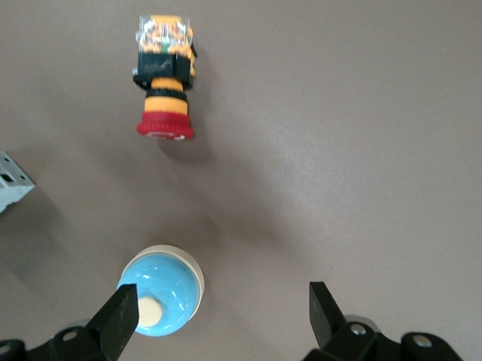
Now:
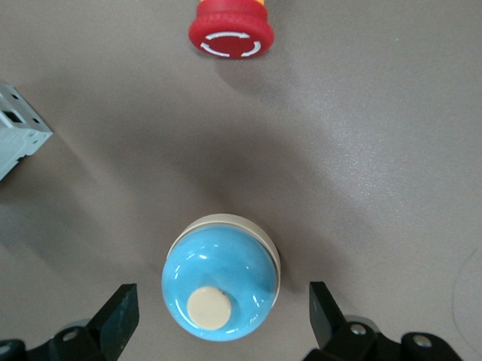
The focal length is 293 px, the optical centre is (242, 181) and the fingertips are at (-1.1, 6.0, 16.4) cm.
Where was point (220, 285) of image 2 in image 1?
[156, 296]
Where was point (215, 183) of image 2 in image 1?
[157, 223]
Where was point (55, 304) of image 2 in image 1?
[31, 316]
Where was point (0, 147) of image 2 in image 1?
out of view
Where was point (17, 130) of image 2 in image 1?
[10, 188]
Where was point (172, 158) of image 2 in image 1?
[125, 205]
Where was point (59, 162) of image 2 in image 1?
[39, 207]
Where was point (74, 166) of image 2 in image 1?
[51, 210]
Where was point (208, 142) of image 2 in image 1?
[151, 194]
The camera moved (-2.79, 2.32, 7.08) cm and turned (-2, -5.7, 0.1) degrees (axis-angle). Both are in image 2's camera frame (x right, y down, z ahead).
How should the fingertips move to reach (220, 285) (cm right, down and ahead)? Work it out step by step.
Match in image 1: (156, 296)
Lens distortion: small
With the camera's turn undone = (156, 296) rotated by (2, 5.7, -0.1) degrees = (188, 282)
Parallax in x = 188 - 220 = -32 px
Pixels from centre = 188 - 242 = -54 px
Depth = (focal length * move right - pixels from centre * move ahead) / parallax = (293 * (-2.79) - (-54) * 7.08) / (-32) = (-817.47 - (-382.32)) / (-32) = -435.15 / (-32) = 13.6 cm
Right of the camera = (x - centre x) * depth / focal length = (220 - 242) * 13.6 / 293 = -1.0 cm
Down from the camera = (y - centre y) * depth / focal length = (285 - 181) * 13.6 / 293 = 4.8 cm
From the fingertips = (right, down, depth) - fingertips = (-1.0, 4.8, 13.6) - (-1.1, 6.0, 16.4) = (0.1, -1.2, -2.8) cm
Between the fingers? maybe
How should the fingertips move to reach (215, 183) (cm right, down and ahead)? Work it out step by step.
Match in image 1: (157, 223)
Lens distortion: small
With the camera's turn undone = (157, 223) rotated by (2, 5.7, -0.1) degrees = (188, 212)
Parallax in y = 212 - 183 = 29 px
Pixels from centre = 212 - 181 = 31 px
Depth = (focal length * move down - pixels from centre * move ahead) / parallax = (293 * 2.32 - 31 * 7.08) / 29 = (679.76 - 219.48) / 29 = 460.28 / 29 = 15.9 cm
Right of the camera = (x - centre x) * depth / focal length = (215 - 242) * 15.9 / 293 = -1.5 cm
Down from the camera = (y - centre y) * depth / focal length = (183 - 181) * 15.9 / 293 = 0.1 cm
From the fingertips = (right, down, depth) - fingertips = (-1.5, 0.1, 15.9) - (-1.1, 6.0, 16.4) = (-0.4, -5.9, -0.5) cm
Between the fingers? no
